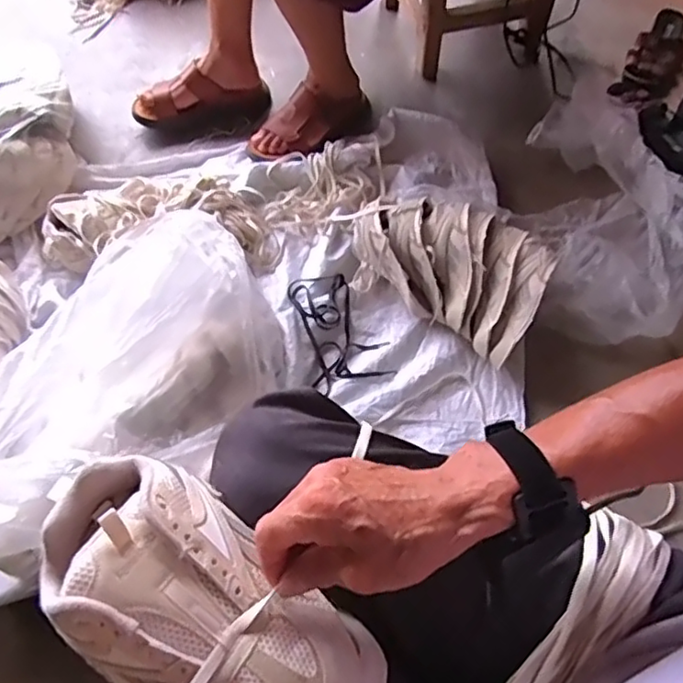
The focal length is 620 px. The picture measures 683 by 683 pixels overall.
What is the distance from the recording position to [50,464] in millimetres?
676

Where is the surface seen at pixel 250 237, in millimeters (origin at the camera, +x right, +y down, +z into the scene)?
(-162, -185, 1102)

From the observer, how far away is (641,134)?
1195mm

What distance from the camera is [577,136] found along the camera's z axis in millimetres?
1240

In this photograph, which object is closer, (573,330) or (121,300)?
(121,300)

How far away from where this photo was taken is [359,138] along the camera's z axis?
1.259 m

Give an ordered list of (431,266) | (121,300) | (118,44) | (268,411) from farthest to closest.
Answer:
(118,44) > (431,266) > (121,300) > (268,411)

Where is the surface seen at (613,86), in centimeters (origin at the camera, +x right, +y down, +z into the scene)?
(55.6, -52.0, 127.0)

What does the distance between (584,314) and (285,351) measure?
0.505 meters

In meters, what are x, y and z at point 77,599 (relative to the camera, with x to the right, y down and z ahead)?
(-0.146, 0.143, 0.344)

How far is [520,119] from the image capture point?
1370 mm

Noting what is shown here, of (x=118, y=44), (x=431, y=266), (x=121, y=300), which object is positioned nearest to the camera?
(x=121, y=300)

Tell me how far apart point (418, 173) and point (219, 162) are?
388 mm

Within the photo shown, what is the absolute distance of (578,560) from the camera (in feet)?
1.365

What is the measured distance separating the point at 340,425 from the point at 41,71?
1.001 metres

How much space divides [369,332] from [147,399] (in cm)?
41.6

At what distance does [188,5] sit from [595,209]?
1040 mm

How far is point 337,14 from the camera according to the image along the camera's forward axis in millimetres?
1025

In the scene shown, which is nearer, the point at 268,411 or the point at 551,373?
the point at 268,411

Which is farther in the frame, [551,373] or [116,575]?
[551,373]

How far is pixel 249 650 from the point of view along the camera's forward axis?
1.194 feet

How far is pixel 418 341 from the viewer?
104.6 cm

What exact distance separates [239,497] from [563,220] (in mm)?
918
